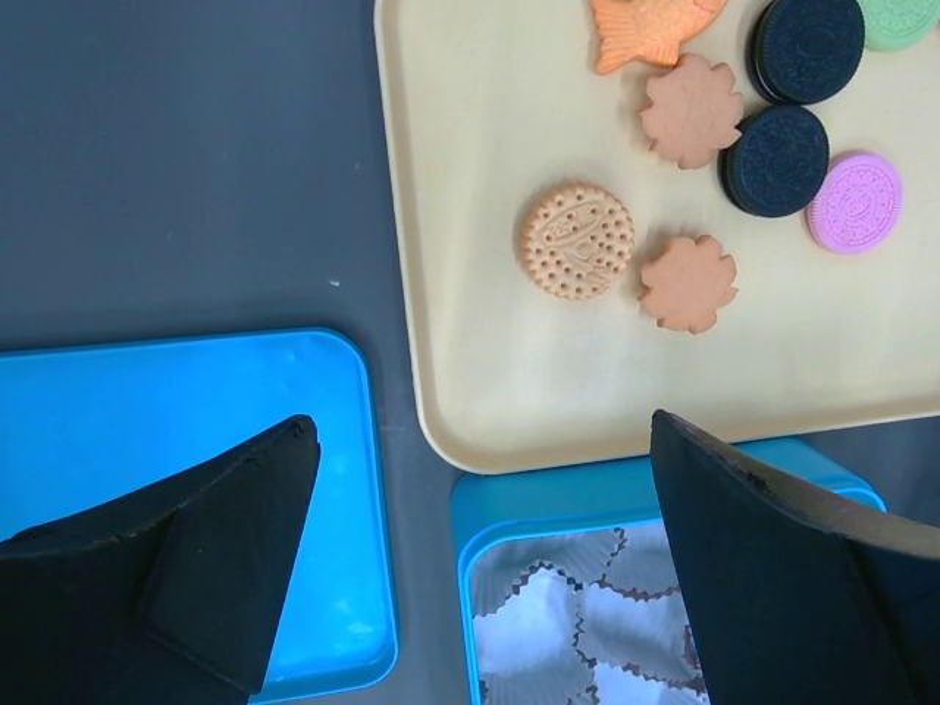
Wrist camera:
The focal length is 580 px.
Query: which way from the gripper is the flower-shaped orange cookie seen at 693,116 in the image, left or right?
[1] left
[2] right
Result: [2] right
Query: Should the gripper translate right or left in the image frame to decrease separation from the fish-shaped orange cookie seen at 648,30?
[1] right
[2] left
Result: [1] right
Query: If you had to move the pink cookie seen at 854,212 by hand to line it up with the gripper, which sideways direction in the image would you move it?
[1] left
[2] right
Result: [1] left
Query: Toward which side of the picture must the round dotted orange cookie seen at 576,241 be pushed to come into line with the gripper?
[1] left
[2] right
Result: [1] left
